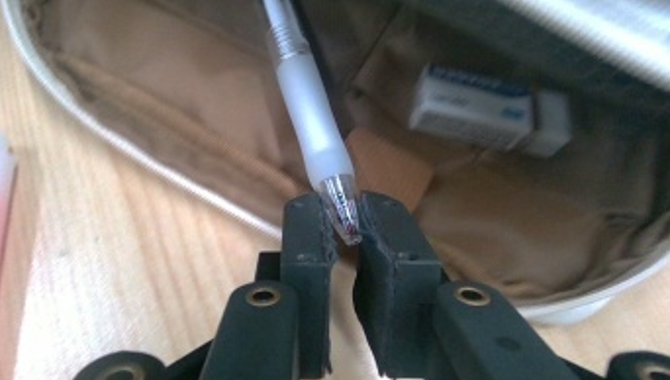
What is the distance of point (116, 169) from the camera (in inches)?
5.10

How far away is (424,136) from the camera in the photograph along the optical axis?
0.132 metres

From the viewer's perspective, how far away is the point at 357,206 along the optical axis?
9.9 centimetres

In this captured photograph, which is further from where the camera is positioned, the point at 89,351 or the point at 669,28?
the point at 89,351

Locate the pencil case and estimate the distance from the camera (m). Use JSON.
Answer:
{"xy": [496, 214], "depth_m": 0.124}

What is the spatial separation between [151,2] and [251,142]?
6.4 cm

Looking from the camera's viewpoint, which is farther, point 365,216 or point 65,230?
point 65,230

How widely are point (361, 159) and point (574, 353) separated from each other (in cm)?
7.8

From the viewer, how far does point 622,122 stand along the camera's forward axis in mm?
134

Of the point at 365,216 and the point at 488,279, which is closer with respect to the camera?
the point at 365,216

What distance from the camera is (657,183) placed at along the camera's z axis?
0.408ft

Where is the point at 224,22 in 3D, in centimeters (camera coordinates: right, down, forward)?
(-3.8, -5.7, 14.3)

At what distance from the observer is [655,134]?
0.429ft

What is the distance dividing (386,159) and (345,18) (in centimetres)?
5.7

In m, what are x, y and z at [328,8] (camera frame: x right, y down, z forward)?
(-0.003, -0.061, 0.146)

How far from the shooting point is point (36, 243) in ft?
0.385

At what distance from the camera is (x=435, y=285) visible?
2.80 inches

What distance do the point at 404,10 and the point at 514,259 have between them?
0.087 meters
